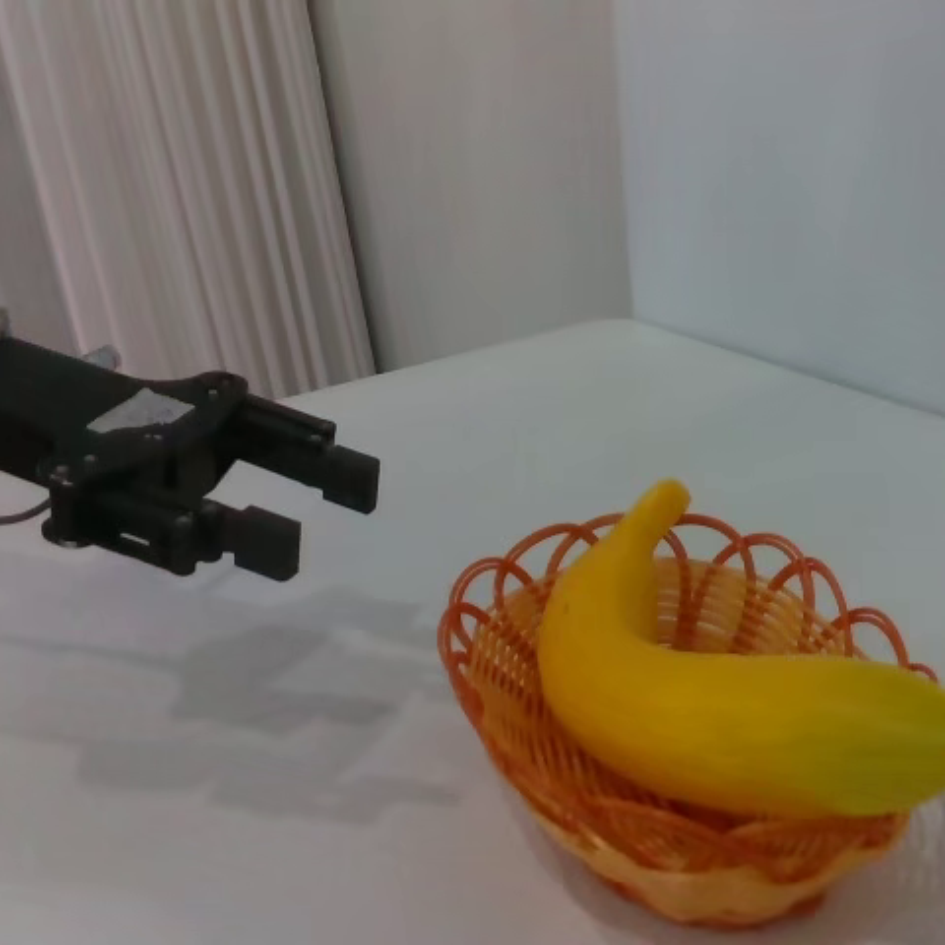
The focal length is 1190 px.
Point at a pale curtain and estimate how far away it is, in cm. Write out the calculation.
Position in the image: (172, 176)
Opposite edges: (44, 216), (334, 161)
Span in pixels = √((334 − 44)² + (216 − 161)²) = 295 px
Physical span ≈ 37.0 cm
Distance from the camera = focal length × physical span / span in pixels = 1190 × 37.0 / 295 = 149.3 cm
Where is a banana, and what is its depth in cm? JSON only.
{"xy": [723, 711], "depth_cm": 27.6}
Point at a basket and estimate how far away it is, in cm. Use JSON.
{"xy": [524, 611], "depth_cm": 39.4}
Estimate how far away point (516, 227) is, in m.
1.159
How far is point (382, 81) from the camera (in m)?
1.390
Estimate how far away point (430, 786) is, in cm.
36.2
